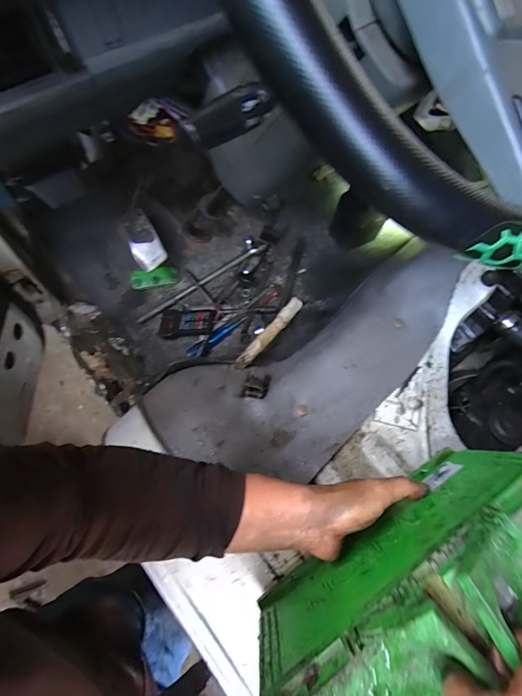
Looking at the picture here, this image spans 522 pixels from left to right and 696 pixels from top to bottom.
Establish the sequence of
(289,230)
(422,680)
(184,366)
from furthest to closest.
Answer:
1. (289,230)
2. (184,366)
3. (422,680)

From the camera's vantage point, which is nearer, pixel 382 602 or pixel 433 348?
pixel 382 602

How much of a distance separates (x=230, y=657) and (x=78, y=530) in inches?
11.11

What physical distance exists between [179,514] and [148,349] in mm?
534

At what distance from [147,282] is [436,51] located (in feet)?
2.28

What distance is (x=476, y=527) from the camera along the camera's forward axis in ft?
0.94

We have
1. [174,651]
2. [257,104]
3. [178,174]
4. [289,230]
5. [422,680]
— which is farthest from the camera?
[289,230]

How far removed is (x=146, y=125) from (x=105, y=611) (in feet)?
2.03

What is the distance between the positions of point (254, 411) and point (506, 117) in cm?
45.1

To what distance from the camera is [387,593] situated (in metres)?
0.28

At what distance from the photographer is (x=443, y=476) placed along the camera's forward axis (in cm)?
40.9

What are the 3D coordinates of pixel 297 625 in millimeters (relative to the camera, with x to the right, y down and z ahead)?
(33, 245, 335)

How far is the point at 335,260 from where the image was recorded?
876mm

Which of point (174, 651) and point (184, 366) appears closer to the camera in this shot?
point (174, 651)

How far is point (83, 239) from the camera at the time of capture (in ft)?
2.51

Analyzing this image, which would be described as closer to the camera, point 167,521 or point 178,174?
point 167,521

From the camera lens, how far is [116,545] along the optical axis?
0.34 metres

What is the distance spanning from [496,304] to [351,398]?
364mm

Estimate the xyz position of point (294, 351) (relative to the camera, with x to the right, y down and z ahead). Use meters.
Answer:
(0.068, 0.005, 0.739)

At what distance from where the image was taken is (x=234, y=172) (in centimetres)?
41.8

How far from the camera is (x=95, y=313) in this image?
0.83 metres

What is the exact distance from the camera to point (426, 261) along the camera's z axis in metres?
0.63

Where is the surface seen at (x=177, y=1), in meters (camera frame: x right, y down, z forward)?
(-0.074, -0.307, 0.314)
